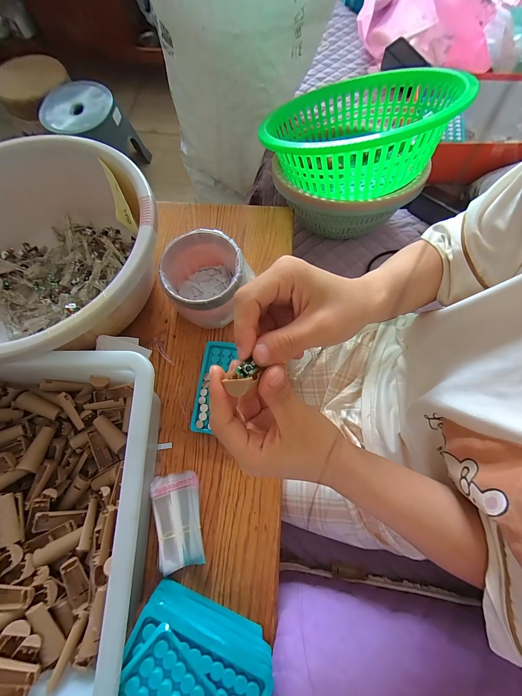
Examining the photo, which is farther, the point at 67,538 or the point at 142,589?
the point at 142,589

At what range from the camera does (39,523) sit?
293 millimetres

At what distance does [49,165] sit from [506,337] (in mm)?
610

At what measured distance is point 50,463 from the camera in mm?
311

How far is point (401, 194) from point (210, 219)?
0.330 metres

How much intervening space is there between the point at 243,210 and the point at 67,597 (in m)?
0.578

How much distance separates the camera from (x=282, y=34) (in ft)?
1.706

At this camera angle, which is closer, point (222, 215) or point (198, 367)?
point (198, 367)

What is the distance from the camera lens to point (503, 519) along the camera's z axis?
183mm

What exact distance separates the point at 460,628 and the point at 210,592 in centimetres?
31.6

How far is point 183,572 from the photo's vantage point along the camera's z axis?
33.7 cm

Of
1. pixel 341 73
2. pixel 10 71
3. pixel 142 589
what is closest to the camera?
pixel 142 589

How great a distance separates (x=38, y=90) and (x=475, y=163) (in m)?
1.477

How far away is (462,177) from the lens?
22.24 inches

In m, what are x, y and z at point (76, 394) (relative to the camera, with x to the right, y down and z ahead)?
(-0.239, 0.061, 0.351)

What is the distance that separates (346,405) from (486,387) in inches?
8.03

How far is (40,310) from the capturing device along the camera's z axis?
419mm

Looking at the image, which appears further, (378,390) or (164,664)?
(378,390)

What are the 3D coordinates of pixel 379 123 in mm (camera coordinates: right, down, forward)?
(235, -447, 539)

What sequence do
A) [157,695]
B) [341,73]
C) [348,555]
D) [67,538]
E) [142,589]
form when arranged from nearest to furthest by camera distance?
[157,695] < [67,538] < [142,589] < [348,555] < [341,73]

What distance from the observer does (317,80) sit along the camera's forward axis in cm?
71.2

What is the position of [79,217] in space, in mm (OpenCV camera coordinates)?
(-322, -232, 480)

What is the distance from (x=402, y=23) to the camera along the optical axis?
0.724 m
